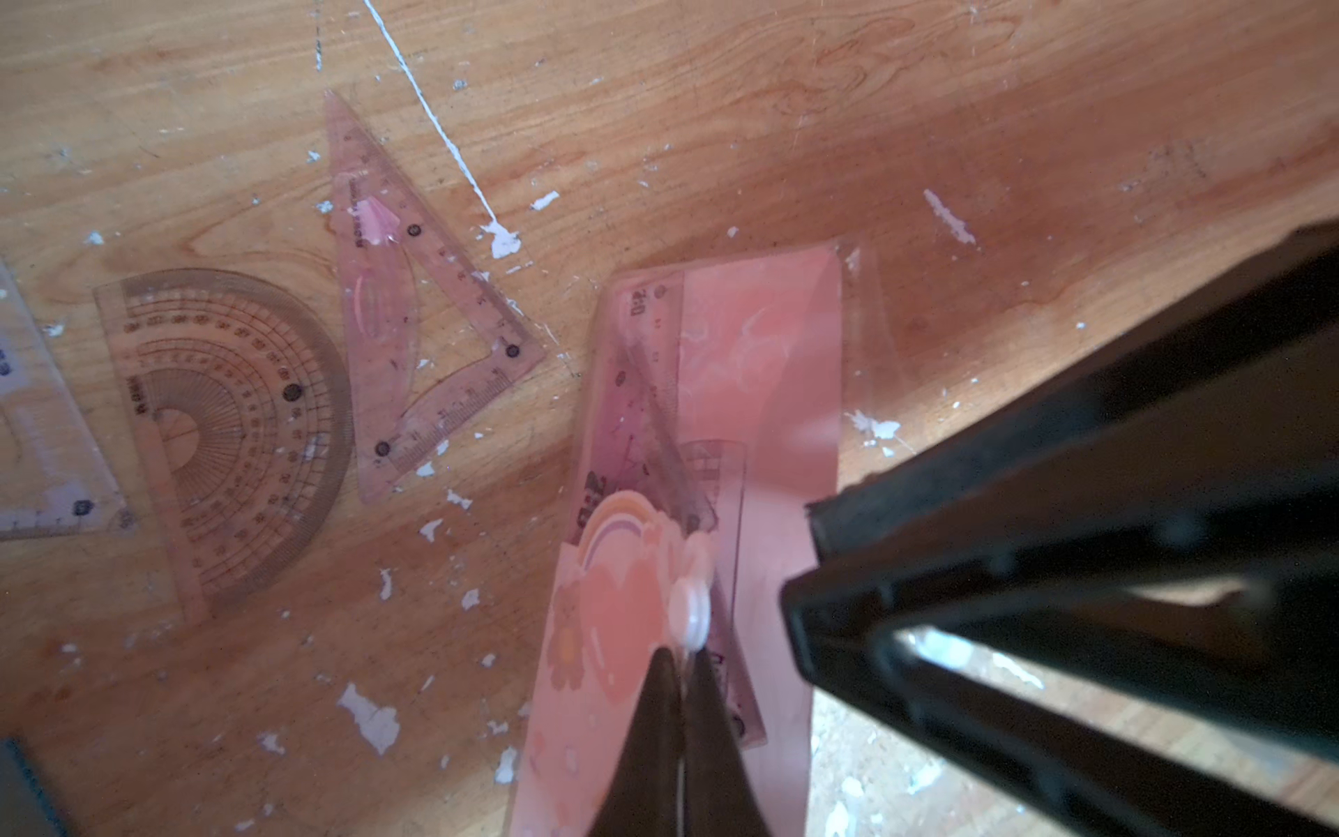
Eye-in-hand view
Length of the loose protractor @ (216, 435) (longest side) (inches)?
3.6
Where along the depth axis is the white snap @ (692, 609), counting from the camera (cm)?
9.8
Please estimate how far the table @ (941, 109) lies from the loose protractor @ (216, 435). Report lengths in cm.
28.7
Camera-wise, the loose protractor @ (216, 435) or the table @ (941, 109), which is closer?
loose protractor
